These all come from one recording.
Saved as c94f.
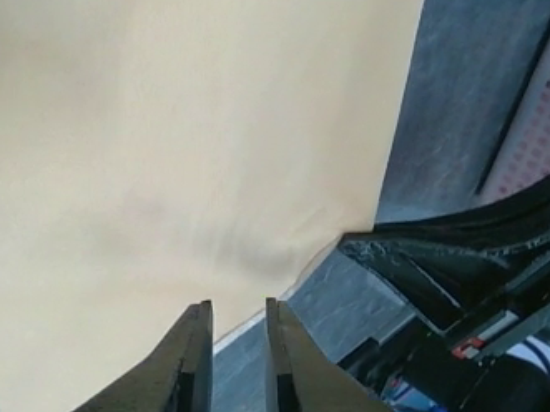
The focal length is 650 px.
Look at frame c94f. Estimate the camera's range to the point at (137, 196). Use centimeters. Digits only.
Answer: 23.2
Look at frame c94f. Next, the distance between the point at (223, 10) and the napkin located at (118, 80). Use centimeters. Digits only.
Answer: 4.7
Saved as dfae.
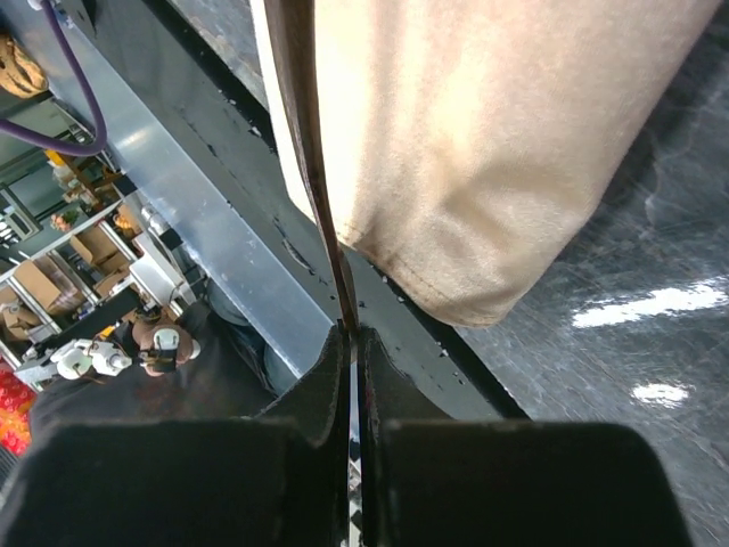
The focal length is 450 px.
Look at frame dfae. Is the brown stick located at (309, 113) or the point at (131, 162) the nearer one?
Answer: brown stick located at (309, 113)
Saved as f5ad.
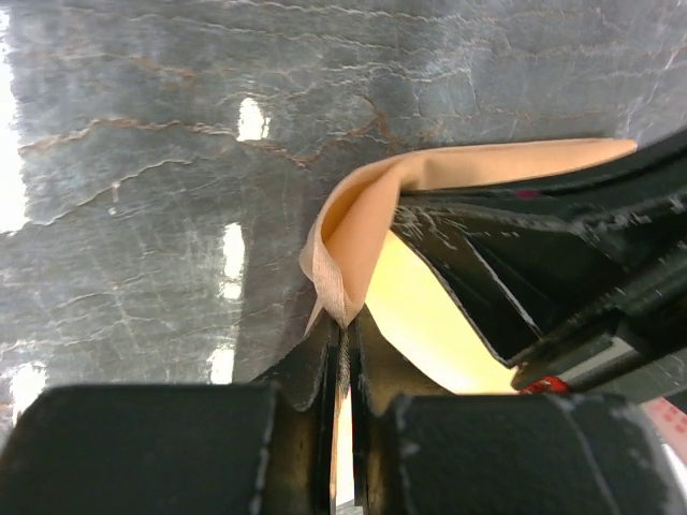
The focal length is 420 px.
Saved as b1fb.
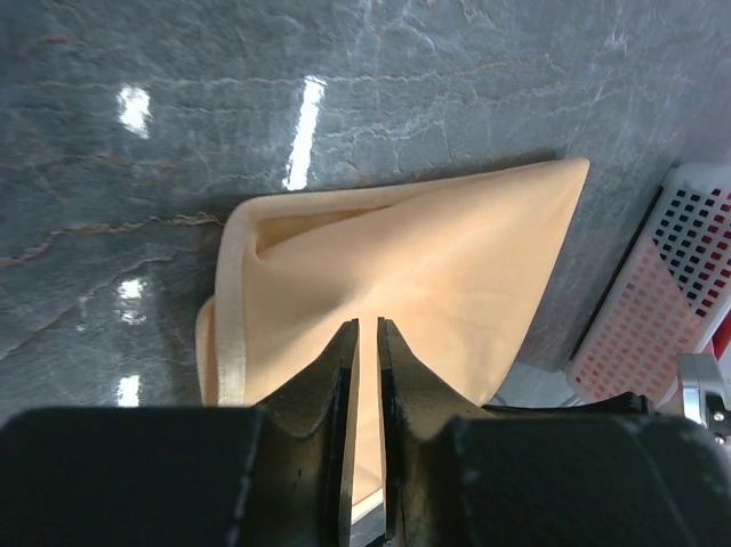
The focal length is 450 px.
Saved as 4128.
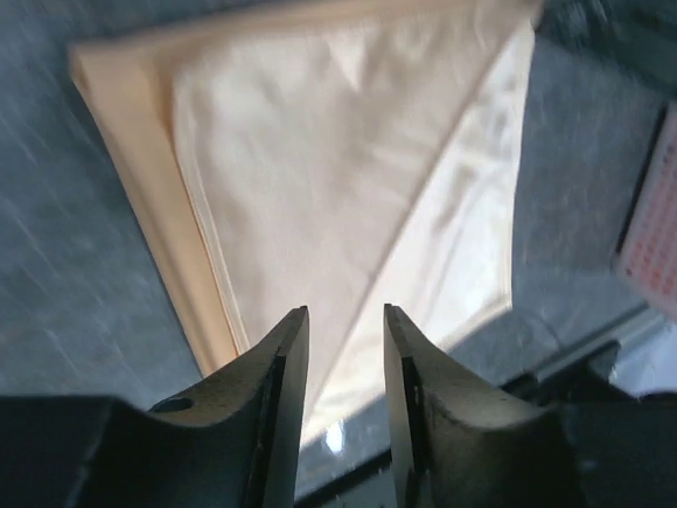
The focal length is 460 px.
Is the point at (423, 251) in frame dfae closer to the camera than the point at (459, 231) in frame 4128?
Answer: Yes.
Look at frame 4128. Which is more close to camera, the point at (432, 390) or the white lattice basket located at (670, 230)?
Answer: point at (432, 390)
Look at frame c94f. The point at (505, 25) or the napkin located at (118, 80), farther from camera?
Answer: point at (505, 25)
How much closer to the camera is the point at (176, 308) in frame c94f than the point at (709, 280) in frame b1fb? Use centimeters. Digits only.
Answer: 11.9
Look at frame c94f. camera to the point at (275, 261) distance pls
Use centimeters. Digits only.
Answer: 34.1
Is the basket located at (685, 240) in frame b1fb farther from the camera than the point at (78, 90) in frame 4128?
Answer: Yes.
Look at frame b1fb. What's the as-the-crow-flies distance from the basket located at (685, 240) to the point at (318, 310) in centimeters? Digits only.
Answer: 41.7
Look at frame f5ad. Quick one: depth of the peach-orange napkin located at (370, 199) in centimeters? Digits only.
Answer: 17.0
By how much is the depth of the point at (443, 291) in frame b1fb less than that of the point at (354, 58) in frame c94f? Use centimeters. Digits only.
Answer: 6.8
